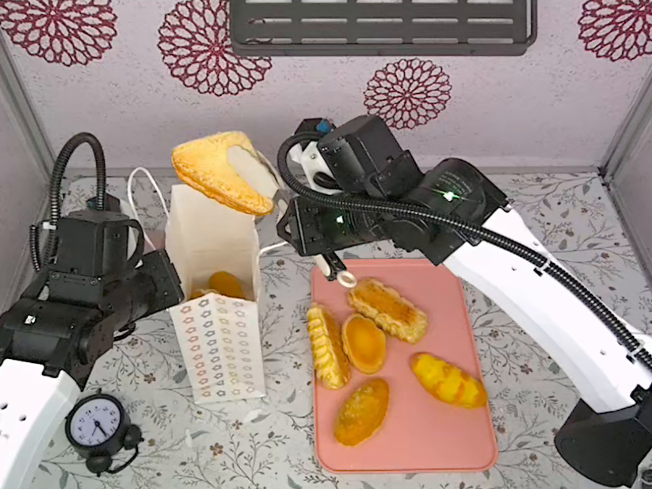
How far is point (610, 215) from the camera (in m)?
1.18
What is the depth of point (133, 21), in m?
1.02
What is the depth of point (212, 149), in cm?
75.7
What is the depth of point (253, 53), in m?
1.07
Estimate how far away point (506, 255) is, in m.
0.48
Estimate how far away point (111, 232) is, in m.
0.56
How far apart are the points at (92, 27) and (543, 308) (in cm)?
88.9
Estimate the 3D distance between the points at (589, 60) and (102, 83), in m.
0.91
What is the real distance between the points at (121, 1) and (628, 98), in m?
0.96
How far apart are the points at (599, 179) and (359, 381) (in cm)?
71.3
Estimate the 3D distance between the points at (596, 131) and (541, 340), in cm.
87.6
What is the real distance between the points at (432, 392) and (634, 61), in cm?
72.3
